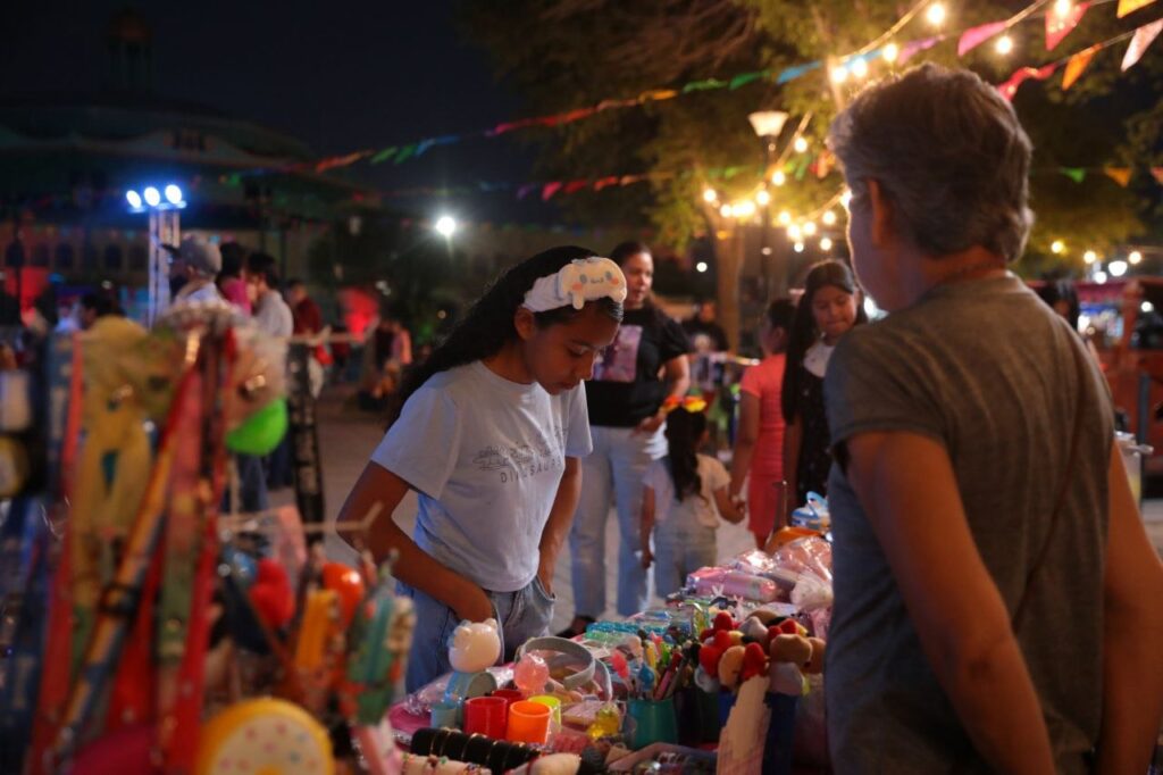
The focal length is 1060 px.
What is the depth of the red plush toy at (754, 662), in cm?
206.2
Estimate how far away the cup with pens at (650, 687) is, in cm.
232.0
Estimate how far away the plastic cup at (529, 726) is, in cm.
223.6
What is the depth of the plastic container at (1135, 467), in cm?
433.2
